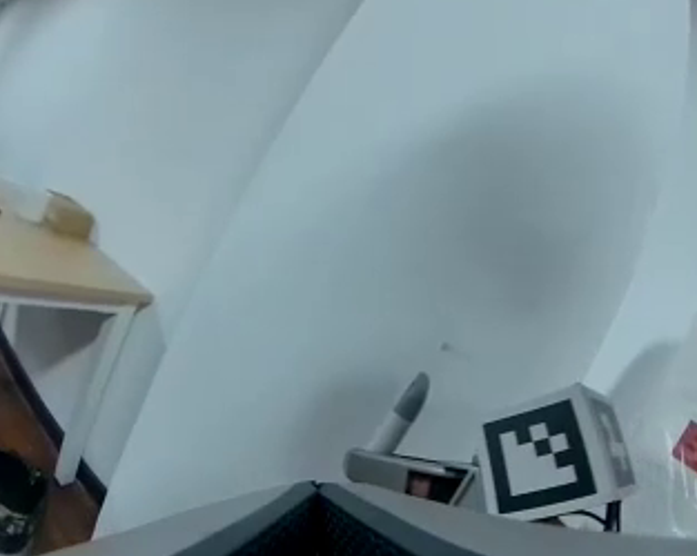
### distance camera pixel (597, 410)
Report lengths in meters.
Around 0.16 m

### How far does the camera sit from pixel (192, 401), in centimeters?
Around 47 cm

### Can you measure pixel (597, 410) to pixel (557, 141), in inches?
Around 15 in

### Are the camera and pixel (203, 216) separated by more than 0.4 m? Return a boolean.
True

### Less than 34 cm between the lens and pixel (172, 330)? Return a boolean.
False

